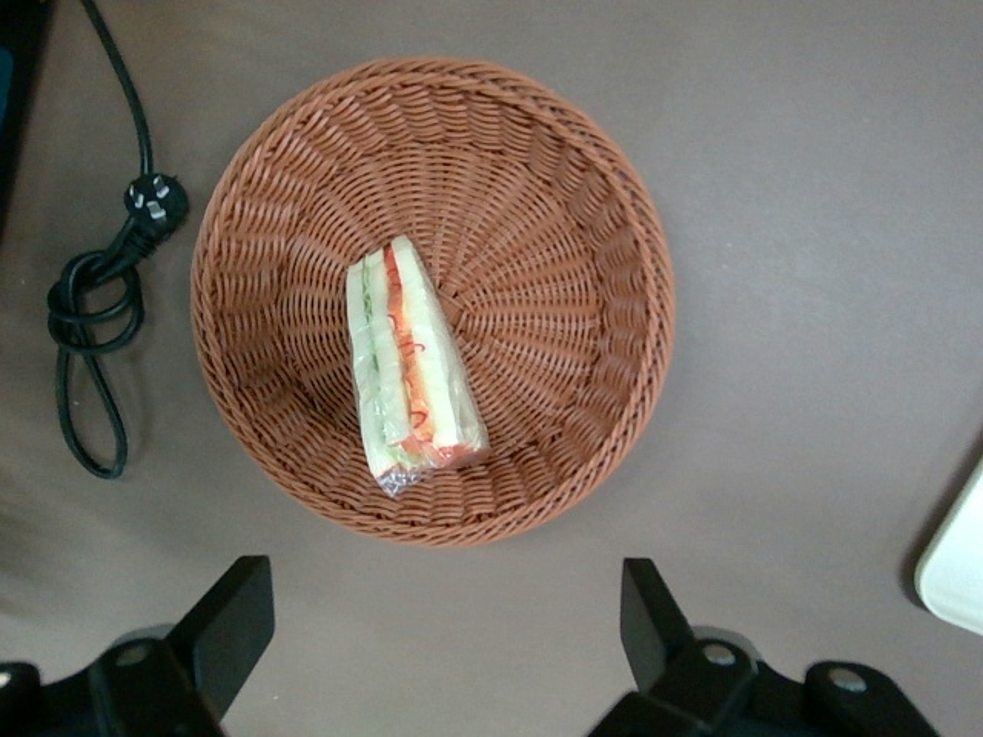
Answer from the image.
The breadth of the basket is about 29 centimeters.
